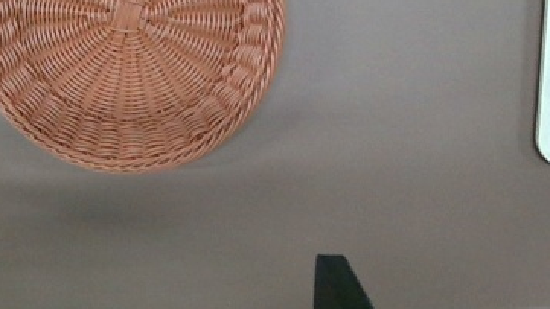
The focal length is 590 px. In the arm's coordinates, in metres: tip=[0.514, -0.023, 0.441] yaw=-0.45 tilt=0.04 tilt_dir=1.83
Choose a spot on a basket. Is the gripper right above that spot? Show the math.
Basket: pixel (127, 11)
Spot straight below the gripper: (185, 67)
Offset right in the picture ≈ -0.056 m
Offset up in the picture ≈ 0.056 m
Picture right, in the arm's axes = (cos(yaw), sin(yaw)) = (cos(-0.45), sin(-0.45)) = (0.900, -0.435)
Picture up, in the arm's axes = (-sin(yaw), cos(yaw)) = (0.435, 0.900)
Move = offset right × picture right + offset up × picture up = -0.056 × (0.900, -0.435) + 0.056 × (0.435, 0.900) = (-0.026, 0.075) m
Goal = tip + move = (0.514, -0.023) + (-0.026, 0.075) = (0.488, 0.052) m
Length of the move = √((-0.026)² + 0.075²) = 0.079 m
Lined up (within 0.02 m)? 0.079 ≥ 0.02, so no
